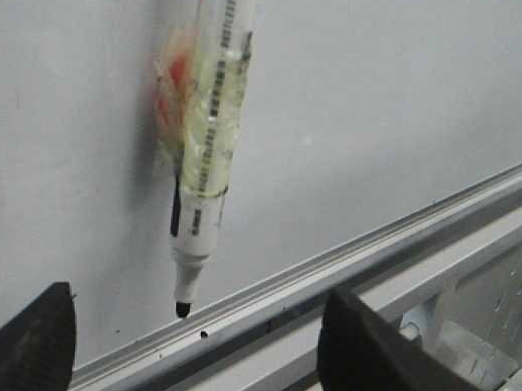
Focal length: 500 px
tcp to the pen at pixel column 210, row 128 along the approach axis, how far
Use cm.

3.0 centimetres ahead.

